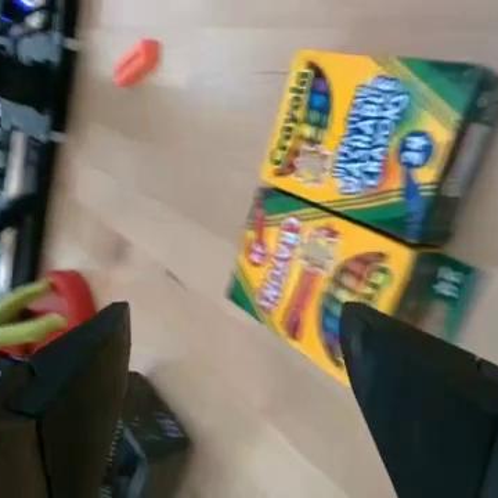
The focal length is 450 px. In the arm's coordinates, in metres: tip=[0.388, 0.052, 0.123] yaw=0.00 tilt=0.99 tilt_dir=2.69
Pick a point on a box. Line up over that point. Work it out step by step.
Box: at (386, 118)
Where the gripper would land: (482, 293)
Offset right in the picture ≈ -0.027 m
Offset up in the picture ≈ 0.076 m
Picture right, in the arm's axes = (cos(yaw), sin(yaw)) = (cos(0.00), sin(0.00)) = (1.000, 0.000)
Picture up, in the arm's axes = (-sin(yaw), cos(yaw)) = (0.000, 1.000)
Move = offset right × picture right + offset up × picture up = -0.027 × (1.000, 0.000) + 0.076 × (0.000, 1.000) = (-0.027, 0.076) m
New position = tip + move = (0.388, 0.052) + (-0.027, 0.076) = (0.361, 0.128) m
Length of the move = √((-0.027)² + 0.076²) = 0.081 m
Lined up to begin with (within 0.02 m)? 0.081 ≥ 0.02, so no
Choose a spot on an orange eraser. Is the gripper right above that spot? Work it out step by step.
Orange eraser: at (137, 62)
Where the gripper would land: (482, 293)
Offset right in the picture ≈ -0.268 m
Offset up in the picture ≈ 0.183 m
Picture right, in the arm's axes = (cos(yaw), sin(yaw)) = (cos(0.00), sin(0.00)) = (1.000, 0.000)
Picture up, in the arm's axes = (-sin(yaw), cos(yaw)) = (0.000, 1.000)
Move = offset right × picture right + offset up × picture up = -0.268 × (1.000, 0.000) + 0.183 × (0.000, 1.000) = (-0.268, 0.183) m
New position = tip + move = (0.388, 0.052) + (-0.268, 0.183) = (0.120, 0.235) m
Length of the move = √((-0.268)² + 0.183²) = 0.325 m
Lined up (within 0.02 m)? 0.325 ≥ 0.02, so no
